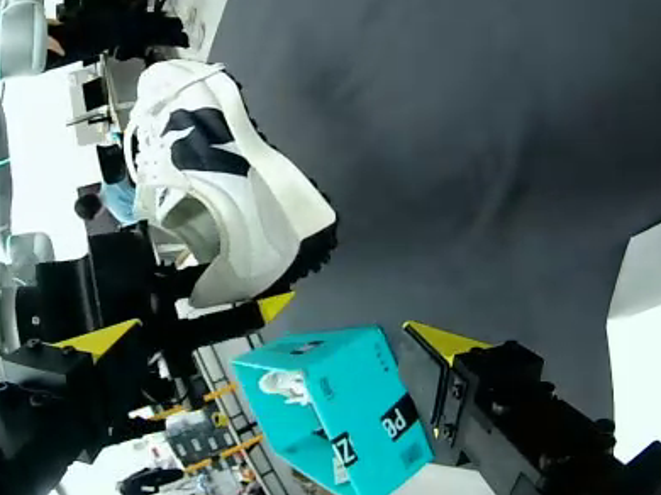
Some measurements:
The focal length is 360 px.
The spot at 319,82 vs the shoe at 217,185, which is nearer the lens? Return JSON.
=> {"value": "shoe at 217,185"}
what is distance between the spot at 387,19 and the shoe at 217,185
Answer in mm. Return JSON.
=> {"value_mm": 281}
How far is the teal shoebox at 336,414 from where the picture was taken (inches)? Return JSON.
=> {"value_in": 19.2}
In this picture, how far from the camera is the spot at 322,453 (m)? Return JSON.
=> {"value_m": 0.730}
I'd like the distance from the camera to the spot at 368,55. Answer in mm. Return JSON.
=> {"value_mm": 391}
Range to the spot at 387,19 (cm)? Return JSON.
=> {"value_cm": 34.8}
